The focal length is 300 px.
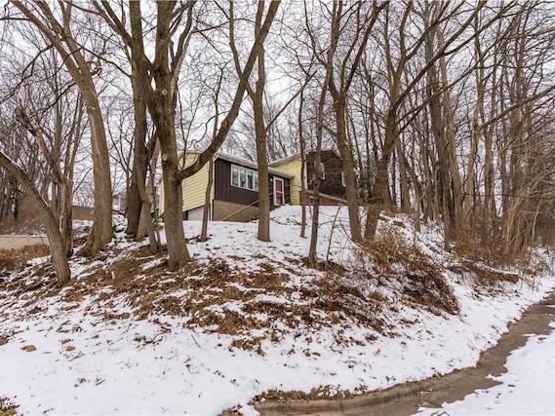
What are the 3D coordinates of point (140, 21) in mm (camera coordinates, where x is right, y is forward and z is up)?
(-2518, 5430, 3427)

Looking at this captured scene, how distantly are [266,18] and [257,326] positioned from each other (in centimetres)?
546

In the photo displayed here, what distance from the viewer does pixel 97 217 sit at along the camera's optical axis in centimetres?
881

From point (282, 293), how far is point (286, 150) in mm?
22904

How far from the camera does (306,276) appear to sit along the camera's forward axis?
655cm

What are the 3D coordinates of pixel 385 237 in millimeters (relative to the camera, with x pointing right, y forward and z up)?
(2893, 8129, -786)

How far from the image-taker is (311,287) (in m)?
5.97

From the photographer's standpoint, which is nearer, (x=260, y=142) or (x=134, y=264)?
(x=134, y=264)

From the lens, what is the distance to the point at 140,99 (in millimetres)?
9250

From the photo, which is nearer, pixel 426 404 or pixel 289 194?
pixel 426 404

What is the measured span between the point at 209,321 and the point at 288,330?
1.22 m

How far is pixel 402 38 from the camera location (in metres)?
8.60

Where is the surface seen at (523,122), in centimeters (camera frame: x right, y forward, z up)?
(873, 1094, 305)

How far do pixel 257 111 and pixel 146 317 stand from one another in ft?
20.9

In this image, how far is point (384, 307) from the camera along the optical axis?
232 inches

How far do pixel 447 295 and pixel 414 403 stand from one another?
13.3 ft

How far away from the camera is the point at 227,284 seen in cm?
587

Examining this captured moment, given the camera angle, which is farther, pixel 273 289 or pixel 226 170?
pixel 226 170

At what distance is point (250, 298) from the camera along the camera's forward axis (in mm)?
5373

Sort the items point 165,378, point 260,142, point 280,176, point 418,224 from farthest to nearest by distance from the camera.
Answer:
point 280,176
point 418,224
point 260,142
point 165,378

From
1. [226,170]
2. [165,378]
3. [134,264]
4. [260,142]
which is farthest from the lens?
[226,170]

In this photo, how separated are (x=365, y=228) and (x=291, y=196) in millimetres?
11290

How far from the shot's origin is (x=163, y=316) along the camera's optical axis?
479 cm
